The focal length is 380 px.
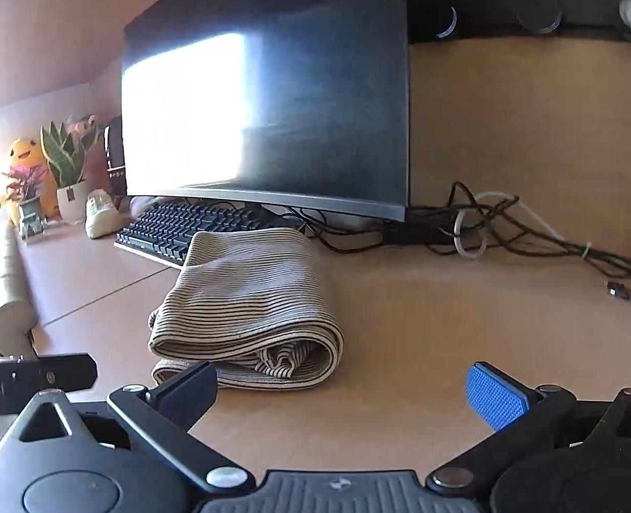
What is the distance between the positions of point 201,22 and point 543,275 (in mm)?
631

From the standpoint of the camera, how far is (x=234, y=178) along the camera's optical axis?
0.56m

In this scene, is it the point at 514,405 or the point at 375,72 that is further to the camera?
the point at 375,72

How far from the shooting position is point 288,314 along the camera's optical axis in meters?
0.28

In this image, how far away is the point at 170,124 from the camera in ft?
2.13

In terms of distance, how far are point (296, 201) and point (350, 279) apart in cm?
11.9

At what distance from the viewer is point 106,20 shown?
873 millimetres

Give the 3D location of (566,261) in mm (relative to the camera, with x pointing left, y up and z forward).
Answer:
(-325, -4, 415)

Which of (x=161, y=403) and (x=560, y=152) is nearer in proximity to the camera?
(x=161, y=403)

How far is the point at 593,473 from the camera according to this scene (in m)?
0.04

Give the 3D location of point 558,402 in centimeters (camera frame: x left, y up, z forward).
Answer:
(-5.9, -3.6, 7.4)

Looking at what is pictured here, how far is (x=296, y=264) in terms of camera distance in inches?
14.16

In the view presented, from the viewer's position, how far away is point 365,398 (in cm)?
27.1

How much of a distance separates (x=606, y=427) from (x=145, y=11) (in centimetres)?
94.2

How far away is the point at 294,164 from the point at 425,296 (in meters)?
0.22

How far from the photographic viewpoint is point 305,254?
38.5 cm

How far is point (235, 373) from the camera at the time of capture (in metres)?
0.29

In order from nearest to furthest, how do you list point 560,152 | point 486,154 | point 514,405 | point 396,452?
point 514,405
point 396,452
point 560,152
point 486,154

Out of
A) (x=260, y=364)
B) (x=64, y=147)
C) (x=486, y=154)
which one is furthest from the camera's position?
(x=64, y=147)

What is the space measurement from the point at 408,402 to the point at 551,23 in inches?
17.75

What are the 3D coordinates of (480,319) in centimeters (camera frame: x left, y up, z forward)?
(-16.3, -6.1, 34.6)

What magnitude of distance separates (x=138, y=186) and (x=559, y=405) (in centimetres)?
90.4

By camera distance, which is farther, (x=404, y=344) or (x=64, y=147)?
(x=64, y=147)
